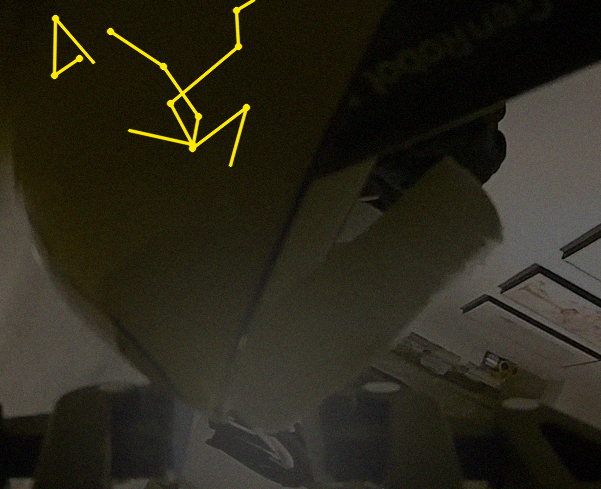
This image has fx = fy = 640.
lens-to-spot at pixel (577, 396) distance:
12 feet.
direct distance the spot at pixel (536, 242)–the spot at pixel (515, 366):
7 feet.
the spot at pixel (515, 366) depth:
13 feet.
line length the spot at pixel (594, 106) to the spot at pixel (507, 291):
5 feet.
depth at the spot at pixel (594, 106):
5 feet.
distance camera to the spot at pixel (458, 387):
15 feet.
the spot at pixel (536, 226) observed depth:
7 feet.
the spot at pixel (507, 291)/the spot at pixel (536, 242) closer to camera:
The spot at pixel (536, 242).
